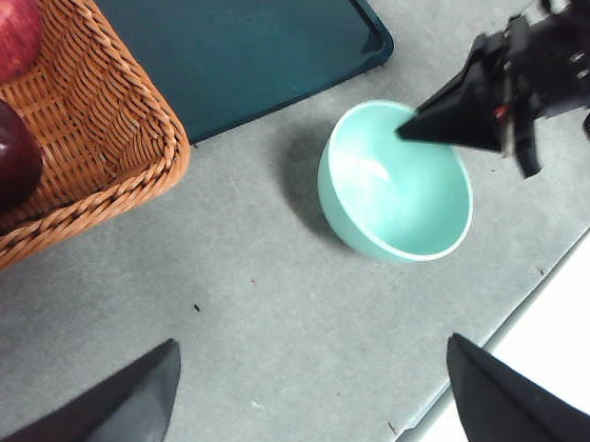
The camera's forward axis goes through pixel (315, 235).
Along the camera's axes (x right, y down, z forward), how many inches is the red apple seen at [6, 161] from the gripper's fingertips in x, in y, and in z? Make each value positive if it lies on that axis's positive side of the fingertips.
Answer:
(-6.2, -2.6, 4.7)
